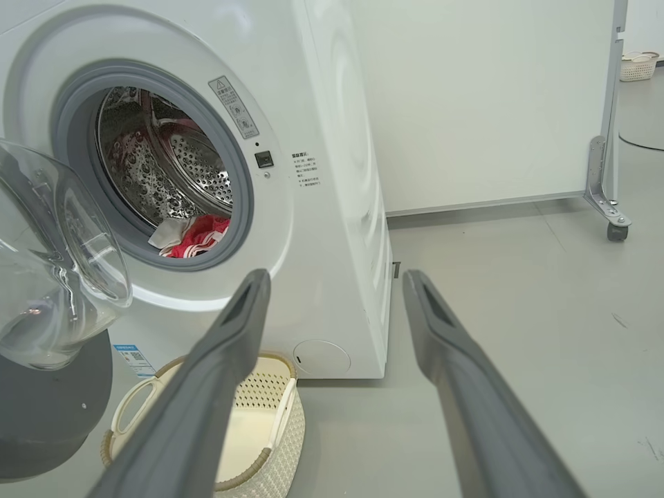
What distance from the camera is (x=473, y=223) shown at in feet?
3.80

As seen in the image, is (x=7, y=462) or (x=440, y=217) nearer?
(x=7, y=462)

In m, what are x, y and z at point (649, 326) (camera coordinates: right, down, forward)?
(0.621, 0.151, 0.662)

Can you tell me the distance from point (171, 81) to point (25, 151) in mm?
186

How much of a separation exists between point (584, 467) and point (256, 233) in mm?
596

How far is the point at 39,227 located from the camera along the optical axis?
1.157 feet

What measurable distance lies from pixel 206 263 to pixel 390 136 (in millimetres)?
680

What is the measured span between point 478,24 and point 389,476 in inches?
38.50

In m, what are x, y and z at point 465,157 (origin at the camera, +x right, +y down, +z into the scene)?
(0.383, -0.264, 1.019)

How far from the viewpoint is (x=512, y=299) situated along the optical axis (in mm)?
812

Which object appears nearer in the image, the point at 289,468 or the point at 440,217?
the point at 289,468

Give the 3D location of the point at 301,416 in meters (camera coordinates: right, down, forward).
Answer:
(-0.053, 0.278, 0.553)

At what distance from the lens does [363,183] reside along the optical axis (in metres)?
0.65

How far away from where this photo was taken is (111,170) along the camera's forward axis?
2.083ft

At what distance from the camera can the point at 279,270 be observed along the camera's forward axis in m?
0.54

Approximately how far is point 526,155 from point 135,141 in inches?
39.11

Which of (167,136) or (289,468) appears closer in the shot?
(289,468)

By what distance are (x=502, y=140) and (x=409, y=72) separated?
0.32 metres

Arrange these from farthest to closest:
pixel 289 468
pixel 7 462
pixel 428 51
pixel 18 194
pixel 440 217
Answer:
pixel 440 217 > pixel 428 51 > pixel 289 468 > pixel 18 194 > pixel 7 462

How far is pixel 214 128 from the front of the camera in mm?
458

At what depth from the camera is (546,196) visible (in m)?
1.05

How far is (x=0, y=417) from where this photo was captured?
0.813ft

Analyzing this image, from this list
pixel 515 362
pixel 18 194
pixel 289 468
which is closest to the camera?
pixel 18 194
